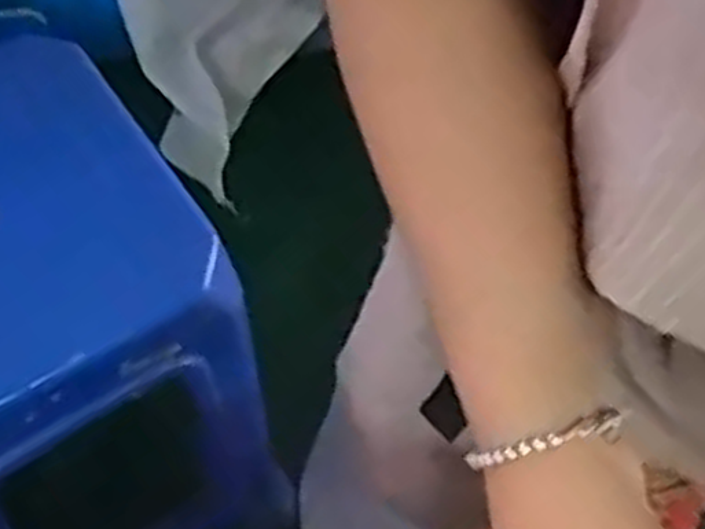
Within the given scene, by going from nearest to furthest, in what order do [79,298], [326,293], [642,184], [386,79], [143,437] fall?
[642,184] → [386,79] → [79,298] → [143,437] → [326,293]

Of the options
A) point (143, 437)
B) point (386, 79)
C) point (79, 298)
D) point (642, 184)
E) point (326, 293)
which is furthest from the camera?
point (326, 293)

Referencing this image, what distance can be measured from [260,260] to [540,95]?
0.783 metres

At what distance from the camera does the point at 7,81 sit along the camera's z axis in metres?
0.829

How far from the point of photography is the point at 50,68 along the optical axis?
0.855 metres

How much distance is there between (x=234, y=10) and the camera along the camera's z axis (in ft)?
4.696

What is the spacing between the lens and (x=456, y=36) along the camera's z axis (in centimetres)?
35.9

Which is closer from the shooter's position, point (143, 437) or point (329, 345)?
point (143, 437)

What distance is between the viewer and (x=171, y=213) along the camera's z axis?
821 mm

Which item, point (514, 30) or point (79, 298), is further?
point (79, 298)

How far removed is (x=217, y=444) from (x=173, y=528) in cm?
10.0

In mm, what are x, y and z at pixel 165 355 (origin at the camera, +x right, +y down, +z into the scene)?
(-141, 68, 808)

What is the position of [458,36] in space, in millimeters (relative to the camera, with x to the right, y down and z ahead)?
(33, -74, 359)

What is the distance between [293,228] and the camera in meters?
1.150

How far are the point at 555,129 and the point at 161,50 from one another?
43.70 inches

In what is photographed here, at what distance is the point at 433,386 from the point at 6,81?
0.447m

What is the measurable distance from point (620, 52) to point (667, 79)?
2.7 centimetres

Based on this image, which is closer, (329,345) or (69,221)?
(69,221)

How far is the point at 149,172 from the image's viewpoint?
2.717 feet

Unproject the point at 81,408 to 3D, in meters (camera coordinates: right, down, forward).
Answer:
(-0.202, 0.108, 0.797)

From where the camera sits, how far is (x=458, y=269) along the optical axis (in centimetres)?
36.8

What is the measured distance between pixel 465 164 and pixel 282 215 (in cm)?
84.3

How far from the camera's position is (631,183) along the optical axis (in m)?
0.326
